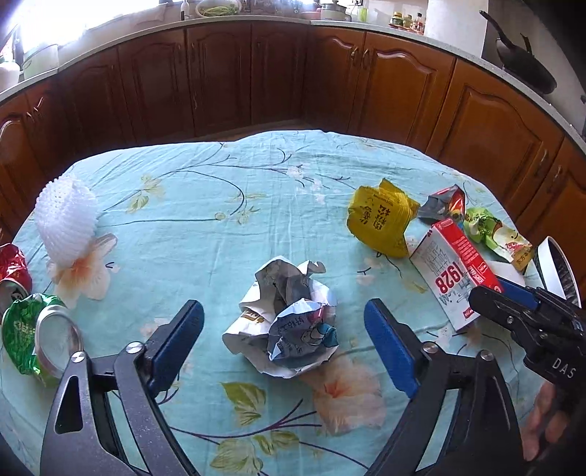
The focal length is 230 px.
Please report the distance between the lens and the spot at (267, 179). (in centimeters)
24.5 cm
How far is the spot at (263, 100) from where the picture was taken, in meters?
1.211 m
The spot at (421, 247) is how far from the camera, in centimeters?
17.1 cm
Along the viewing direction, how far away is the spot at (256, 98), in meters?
1.176 m
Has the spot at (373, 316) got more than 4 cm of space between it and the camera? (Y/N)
Y
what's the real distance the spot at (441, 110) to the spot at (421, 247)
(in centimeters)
79.6 cm
